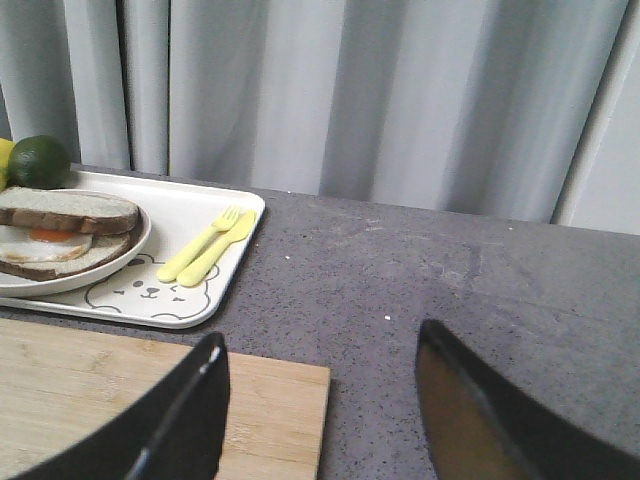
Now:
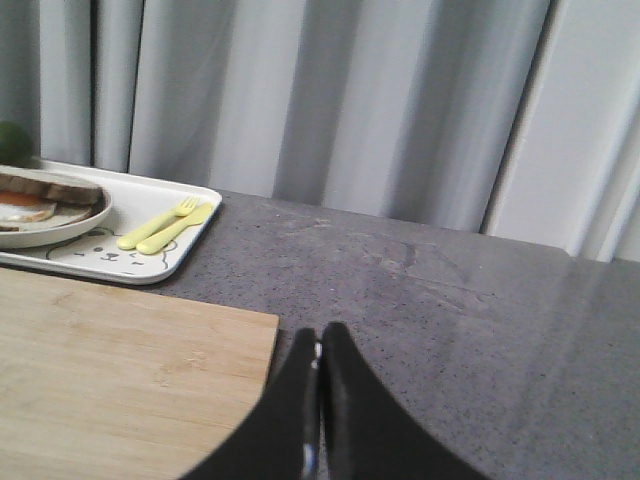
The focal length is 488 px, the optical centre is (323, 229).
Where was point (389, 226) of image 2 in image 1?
[448, 223]
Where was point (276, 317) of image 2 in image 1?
[326, 369]
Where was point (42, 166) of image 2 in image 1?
[80, 181]
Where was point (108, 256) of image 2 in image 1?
[148, 292]
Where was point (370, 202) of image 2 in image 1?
[425, 193]
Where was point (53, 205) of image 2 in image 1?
[89, 237]
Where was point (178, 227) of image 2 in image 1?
[220, 246]
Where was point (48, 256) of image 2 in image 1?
[87, 297]
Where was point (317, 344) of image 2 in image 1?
on the gripper
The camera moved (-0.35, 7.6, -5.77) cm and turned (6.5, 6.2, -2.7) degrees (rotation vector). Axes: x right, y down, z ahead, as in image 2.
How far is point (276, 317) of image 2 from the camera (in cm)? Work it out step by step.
Same point in image 1: (326, 369)
Lens distortion: small
With the camera's turn undone = (326, 369) rotated by (-6.5, -6.2, 2.7) degrees = (264, 431)
Disparity in y = 431 - 317 = 114 px
Pixels from centre = 431 - 229 = 202 px
Depth = (focal length * move down - pixels from centre * move ahead) / disparity = (488 * 7.6 - 202 * (-5.77)) / 114 = (3708.8 - (-1165.54)) / 114 = 4874.34 / 114 = 42.8 cm
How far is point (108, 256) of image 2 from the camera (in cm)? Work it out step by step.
Same point in image 1: (148, 292)
Lens distortion: small
With the camera's turn undone = (148, 292) rotated by (-6.5, -6.2, 2.7) degrees = (77, 344)
Disparity in y = 344 - 256 = 88 px
Pixels from centre = 344 - 229 = 115 px
Depth = (focal length * move down - pixels from centre * move ahead) / disparity = (488 * 7.6 - 115 * (-5.77)) / 88 = (3708.8 - (-663.55)) / 88 = 4372.35 / 88 = 49.7 cm
